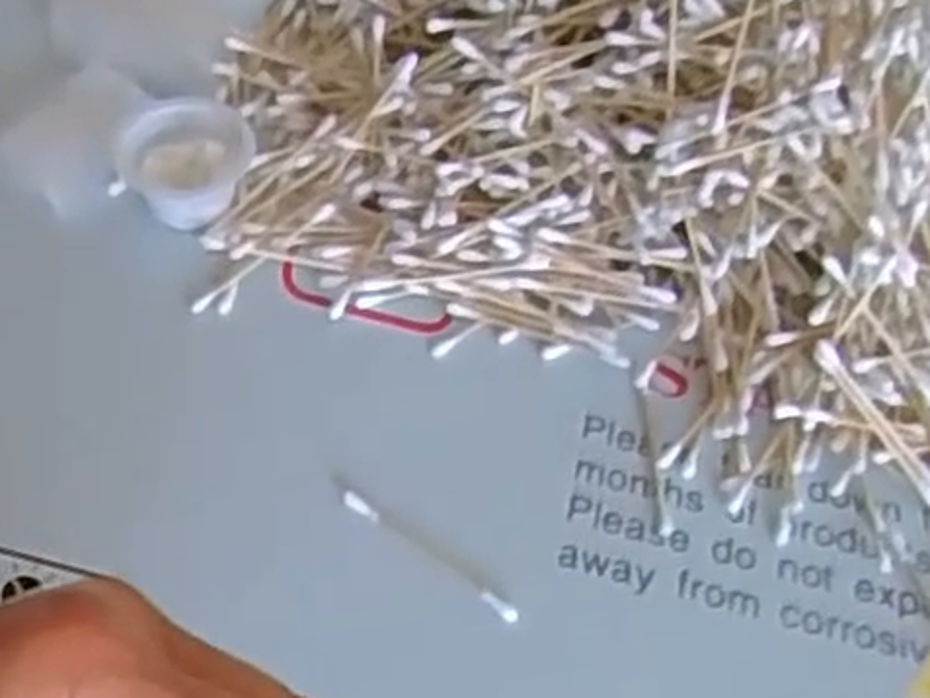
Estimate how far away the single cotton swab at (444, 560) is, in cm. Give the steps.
Edges: (342, 489), (519, 618)
Real size ~ 7.5 cm
Apparent size = sqrt((519 - 342)**2 + (618 - 489)**2) = 219 px
Focal length ~ 1390 px
Distance = focal length * real size / apparent size = 1390 * 7.5 / 219 = 47.6 cm
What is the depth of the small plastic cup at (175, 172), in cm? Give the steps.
Edges: (112, 153), (254, 153)
Real size ~ 5.6 cm
Apparent size = 254 - 112 = 142 px
Distance = focal length * real size / apparent size = 1390 * 5.6 / 142 = 54.8 cm
